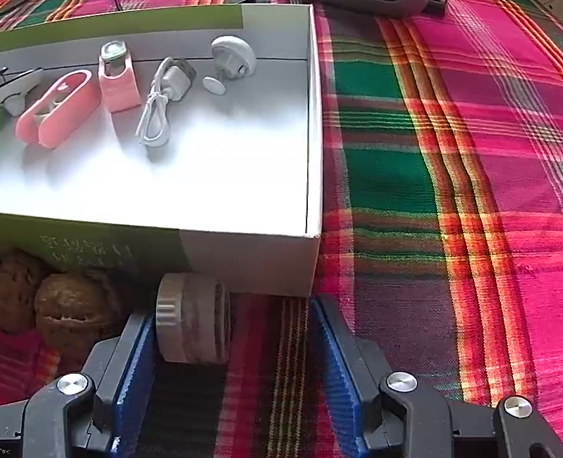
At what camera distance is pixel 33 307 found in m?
0.111

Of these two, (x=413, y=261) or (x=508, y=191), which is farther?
(x=508, y=191)

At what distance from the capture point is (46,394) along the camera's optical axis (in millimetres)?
68

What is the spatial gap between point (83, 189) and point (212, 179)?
5.7cm

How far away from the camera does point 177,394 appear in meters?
0.115

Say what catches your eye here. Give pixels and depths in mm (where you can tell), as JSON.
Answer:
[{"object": "plaid-covered bench", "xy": [531, 184], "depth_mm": 168}, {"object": "box", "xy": [318, 131]}]

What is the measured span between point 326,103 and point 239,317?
4.68 inches

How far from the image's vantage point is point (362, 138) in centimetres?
18.1

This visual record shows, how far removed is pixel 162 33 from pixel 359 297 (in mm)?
175

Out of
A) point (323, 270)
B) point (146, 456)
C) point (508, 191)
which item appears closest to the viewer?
point (146, 456)

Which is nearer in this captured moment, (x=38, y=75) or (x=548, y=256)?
(x=548, y=256)

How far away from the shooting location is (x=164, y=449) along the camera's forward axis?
0.105 meters

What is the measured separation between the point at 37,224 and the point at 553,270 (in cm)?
19.2

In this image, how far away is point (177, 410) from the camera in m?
0.112

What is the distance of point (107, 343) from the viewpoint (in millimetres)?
91

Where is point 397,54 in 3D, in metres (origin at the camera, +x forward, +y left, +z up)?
(0.228, -0.075, 0.106)

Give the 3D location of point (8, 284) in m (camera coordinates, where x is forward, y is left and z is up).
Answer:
(0.108, 0.086, -0.019)

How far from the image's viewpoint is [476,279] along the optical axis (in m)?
0.140
